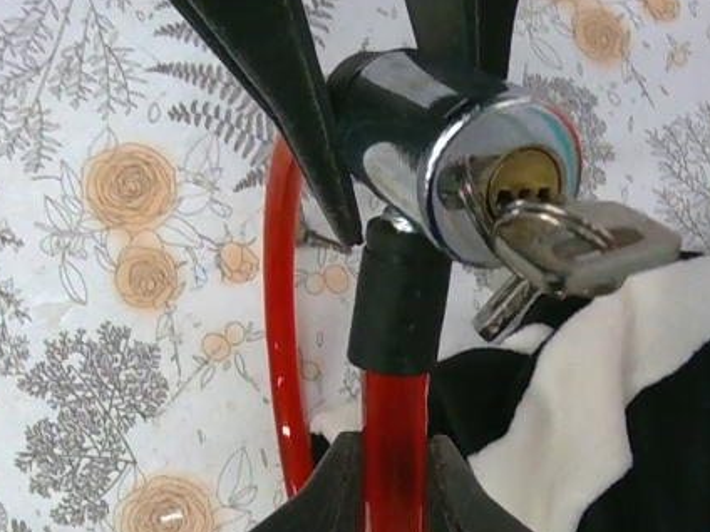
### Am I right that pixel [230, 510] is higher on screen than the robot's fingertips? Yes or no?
No.

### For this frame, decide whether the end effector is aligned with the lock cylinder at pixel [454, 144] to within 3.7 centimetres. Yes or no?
no

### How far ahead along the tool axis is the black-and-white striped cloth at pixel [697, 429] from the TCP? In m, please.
Something like 0.063 metres.

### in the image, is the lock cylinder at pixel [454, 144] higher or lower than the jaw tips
The lock cylinder at pixel [454, 144] is higher in the image.

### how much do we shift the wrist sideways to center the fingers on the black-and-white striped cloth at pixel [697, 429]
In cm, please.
From here, 10.5 centimetres right.

